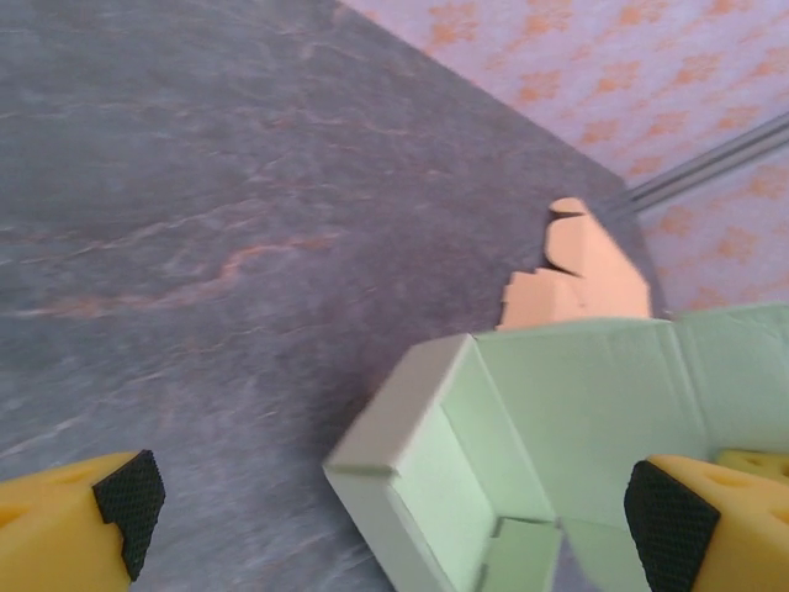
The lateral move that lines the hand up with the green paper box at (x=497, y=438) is 2.4 inches to the right.
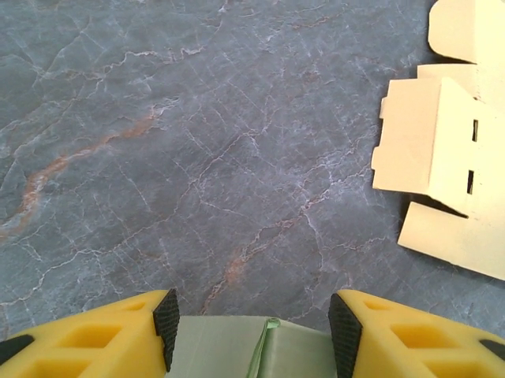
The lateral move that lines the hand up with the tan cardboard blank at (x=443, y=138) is 5.6 inches to the right.
